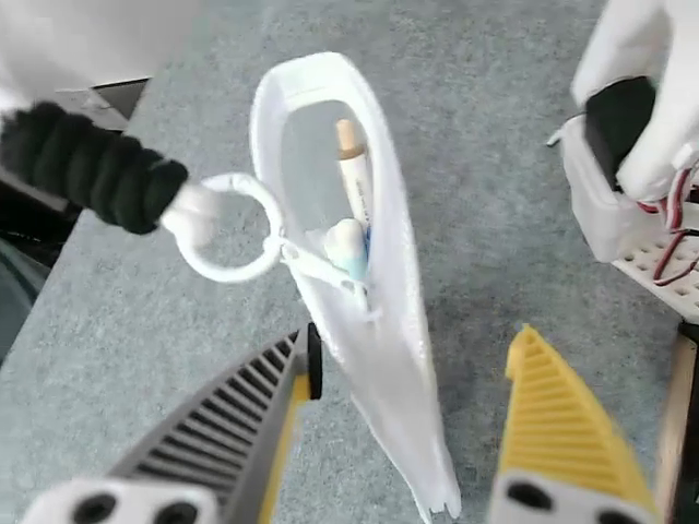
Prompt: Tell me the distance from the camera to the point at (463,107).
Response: 0.384 meters

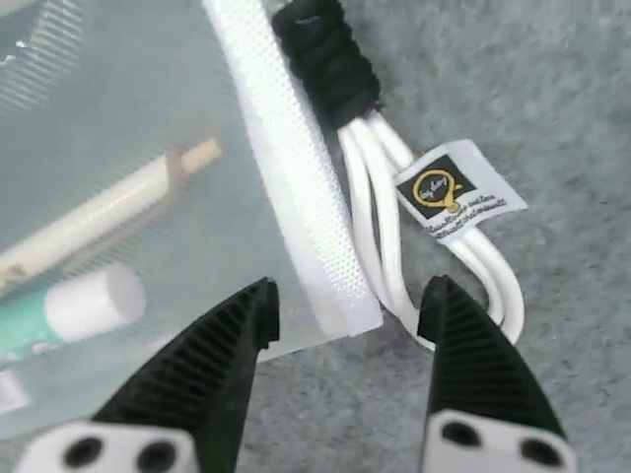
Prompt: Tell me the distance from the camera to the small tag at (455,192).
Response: 0.132 meters

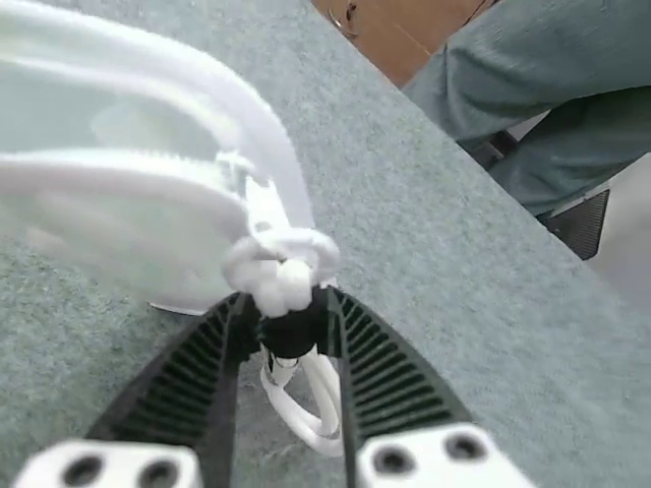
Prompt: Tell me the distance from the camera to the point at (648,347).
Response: 0.481 meters

